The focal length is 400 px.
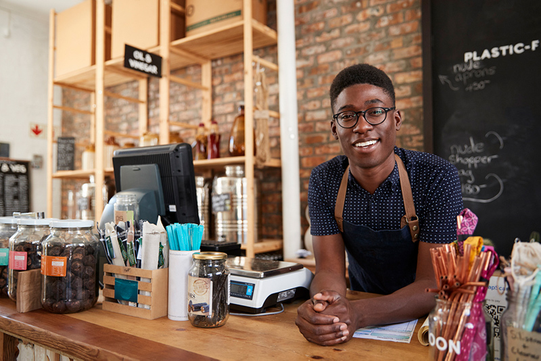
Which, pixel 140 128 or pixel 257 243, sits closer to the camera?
pixel 257 243

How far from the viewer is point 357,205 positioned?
149 cm

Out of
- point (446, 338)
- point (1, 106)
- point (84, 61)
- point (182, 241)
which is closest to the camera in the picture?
point (446, 338)

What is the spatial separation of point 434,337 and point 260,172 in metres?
2.45

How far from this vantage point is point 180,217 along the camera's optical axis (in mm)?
1484

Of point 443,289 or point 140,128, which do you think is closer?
point 443,289

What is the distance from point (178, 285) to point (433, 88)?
73.5 inches

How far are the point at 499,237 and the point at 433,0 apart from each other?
137cm

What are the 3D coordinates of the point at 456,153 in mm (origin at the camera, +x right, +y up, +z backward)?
(1028, 152, -2225)

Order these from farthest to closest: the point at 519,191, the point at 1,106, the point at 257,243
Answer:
the point at 1,106 > the point at 257,243 > the point at 519,191

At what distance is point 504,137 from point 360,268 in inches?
43.5

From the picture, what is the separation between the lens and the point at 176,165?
147 centimetres

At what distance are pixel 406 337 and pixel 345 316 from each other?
16 centimetres

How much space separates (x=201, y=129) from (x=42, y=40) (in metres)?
2.90

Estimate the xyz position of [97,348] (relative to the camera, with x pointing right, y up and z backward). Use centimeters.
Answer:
(-38, -37, -88)

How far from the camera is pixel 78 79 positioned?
375 cm

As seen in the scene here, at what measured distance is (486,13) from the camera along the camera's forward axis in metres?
2.14

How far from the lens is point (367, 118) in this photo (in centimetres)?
133

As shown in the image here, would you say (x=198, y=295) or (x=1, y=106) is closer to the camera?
(x=198, y=295)

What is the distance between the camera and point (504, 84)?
2102mm

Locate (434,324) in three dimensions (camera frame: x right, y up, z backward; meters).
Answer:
(0.28, -0.24, -0.68)

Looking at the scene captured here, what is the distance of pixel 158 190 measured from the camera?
150cm
